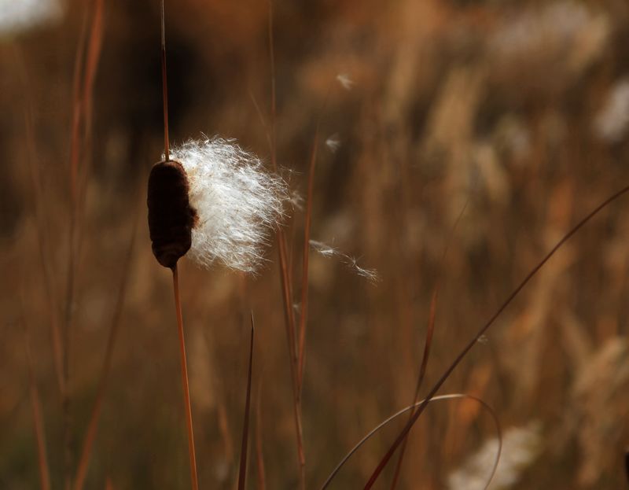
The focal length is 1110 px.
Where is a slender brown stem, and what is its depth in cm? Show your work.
Location: (304, 261)
Edges: (299, 391), (318, 127)
Size in the image = sqrt((318 - 299)^2 + (391 - 127)^2) = 265 px
Actual size ≈ 14.4 cm
Distance from the camera = focal length * actual size / size in the image = 1110 * 14.4 / 265 = 60.3 cm
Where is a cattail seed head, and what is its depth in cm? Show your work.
Location: (214, 205)
Edges: (148, 202), (283, 207)
Size in the image = sqrt((283 - 148)^2 + (207 - 202)^2) = 135 px
Actual size ≈ 6.8 cm
Distance from the camera = focal length * actual size / size in the image = 1110 * 6.8 / 135 = 55.9 cm
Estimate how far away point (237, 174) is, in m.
0.56
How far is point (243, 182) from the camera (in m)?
0.57
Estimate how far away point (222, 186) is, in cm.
55.9
